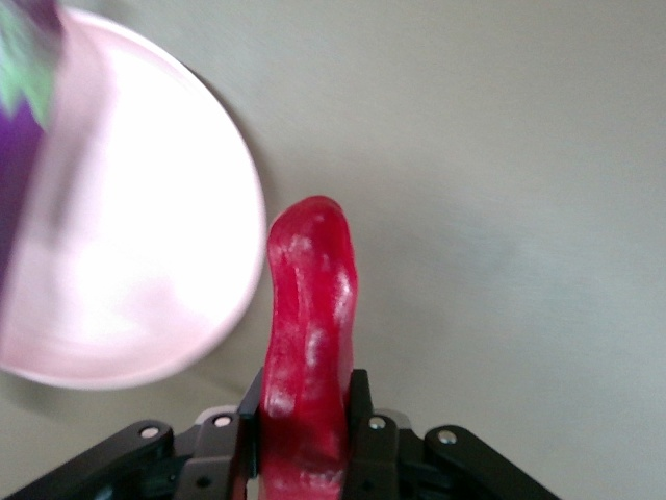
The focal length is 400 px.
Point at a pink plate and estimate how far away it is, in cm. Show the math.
Location: (146, 228)
Edge pixels: (91, 388), (180, 64)
Apparent size = √((180 - 91)² + (388 - 64)²) = 336 px
True size ≈ 18.7 cm
Depth = focal length · true size / apparent size = 400 · 18.7 / 336 = 22.3 cm
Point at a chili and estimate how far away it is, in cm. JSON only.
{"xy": [310, 324], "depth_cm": 11.8}
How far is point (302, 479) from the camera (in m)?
0.119
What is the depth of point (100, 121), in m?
0.211
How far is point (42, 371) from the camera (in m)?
0.231
